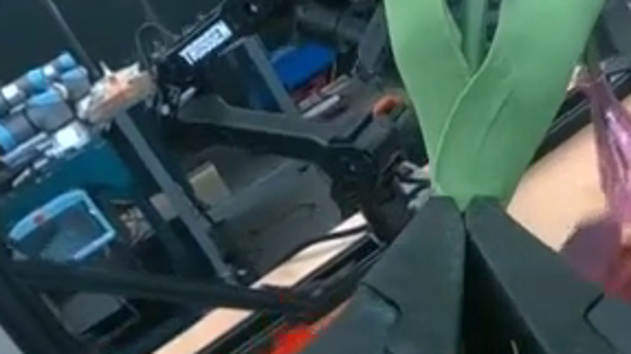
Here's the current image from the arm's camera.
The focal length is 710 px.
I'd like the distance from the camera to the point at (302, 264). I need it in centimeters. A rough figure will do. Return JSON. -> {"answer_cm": 92}
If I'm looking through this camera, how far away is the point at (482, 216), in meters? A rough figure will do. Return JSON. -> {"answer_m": 0.10}
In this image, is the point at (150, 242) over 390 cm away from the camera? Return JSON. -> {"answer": false}
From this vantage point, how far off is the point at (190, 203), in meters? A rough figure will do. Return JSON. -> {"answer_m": 3.07}
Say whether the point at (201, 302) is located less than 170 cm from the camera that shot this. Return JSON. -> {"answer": true}
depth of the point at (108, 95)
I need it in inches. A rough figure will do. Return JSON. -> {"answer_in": 110}
